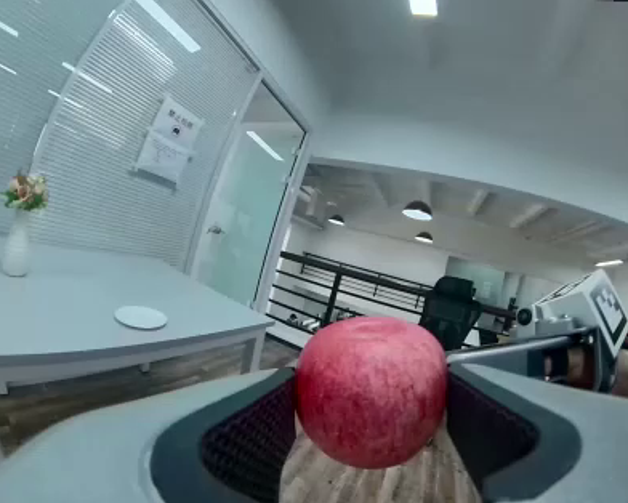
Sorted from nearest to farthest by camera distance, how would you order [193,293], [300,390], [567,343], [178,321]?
[300,390], [567,343], [178,321], [193,293]

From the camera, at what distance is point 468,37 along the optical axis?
1710mm

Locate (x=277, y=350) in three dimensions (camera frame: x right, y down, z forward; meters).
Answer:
(-0.431, 1.094, 2.666)

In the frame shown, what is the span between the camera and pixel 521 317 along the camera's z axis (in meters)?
0.185

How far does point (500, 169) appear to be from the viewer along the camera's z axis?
183.7 centimetres

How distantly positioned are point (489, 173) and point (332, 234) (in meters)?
4.144

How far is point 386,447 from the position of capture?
0.224ft

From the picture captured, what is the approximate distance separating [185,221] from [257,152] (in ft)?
3.464

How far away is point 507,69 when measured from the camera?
5.910 feet

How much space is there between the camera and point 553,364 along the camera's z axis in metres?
0.114

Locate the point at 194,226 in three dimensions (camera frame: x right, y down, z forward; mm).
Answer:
(-886, -179, 1789)

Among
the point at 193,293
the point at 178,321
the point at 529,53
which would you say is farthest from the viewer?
the point at 529,53

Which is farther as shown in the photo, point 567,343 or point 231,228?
point 231,228

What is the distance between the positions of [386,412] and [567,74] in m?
3.635

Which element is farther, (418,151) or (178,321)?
(418,151)

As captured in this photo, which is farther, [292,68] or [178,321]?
[292,68]

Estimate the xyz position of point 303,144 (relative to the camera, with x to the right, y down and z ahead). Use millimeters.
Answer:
(-152, -1203, 2663)

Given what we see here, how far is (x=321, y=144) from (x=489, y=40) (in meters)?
2.253

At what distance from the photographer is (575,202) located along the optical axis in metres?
1.457

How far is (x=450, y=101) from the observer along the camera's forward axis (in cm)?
214.1

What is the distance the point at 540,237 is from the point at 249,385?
257.40 inches

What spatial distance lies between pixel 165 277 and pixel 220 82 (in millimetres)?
1382

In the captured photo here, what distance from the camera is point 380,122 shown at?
2461 millimetres
